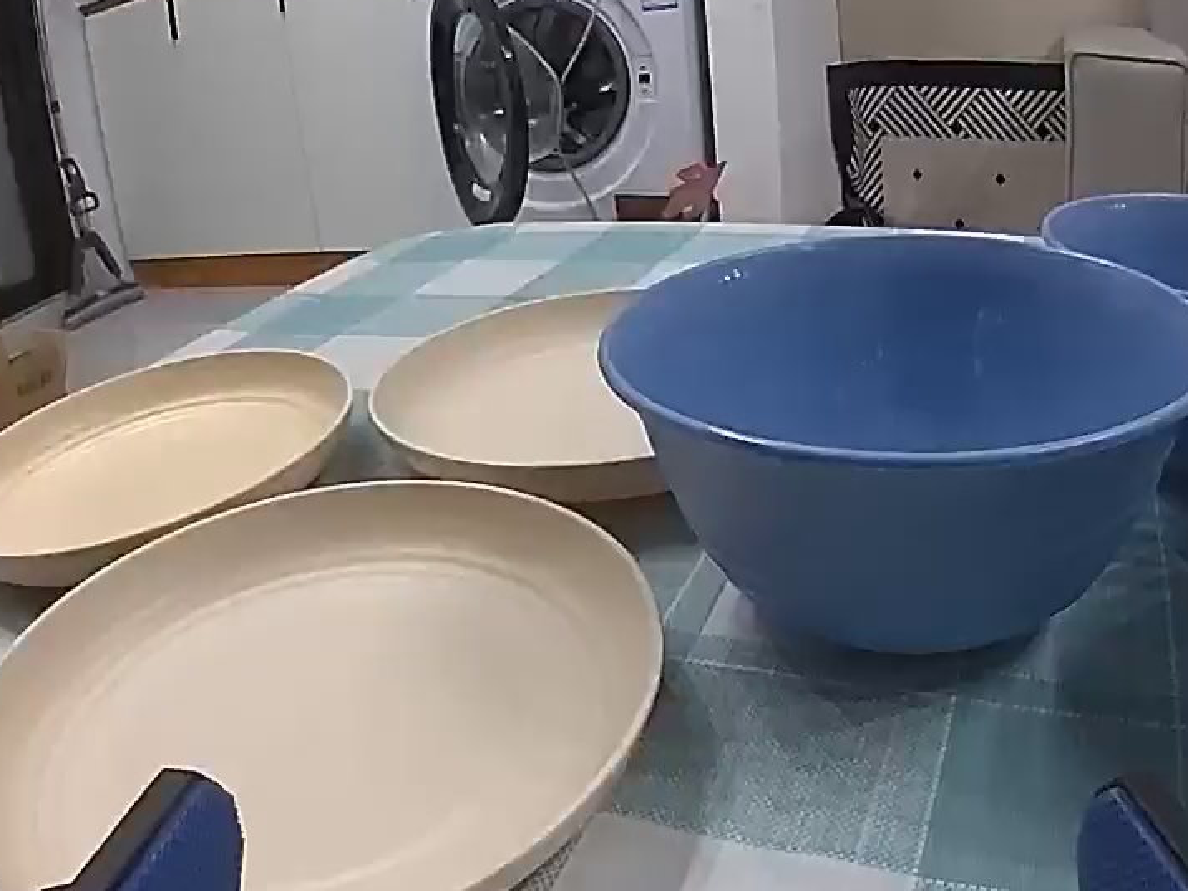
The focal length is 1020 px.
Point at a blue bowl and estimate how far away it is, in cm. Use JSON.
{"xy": [939, 365], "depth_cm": 32.8}
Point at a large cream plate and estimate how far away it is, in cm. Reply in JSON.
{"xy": [413, 681], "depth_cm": 27.4}
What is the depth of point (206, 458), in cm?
42.4
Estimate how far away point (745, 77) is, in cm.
173.0
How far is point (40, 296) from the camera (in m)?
2.402
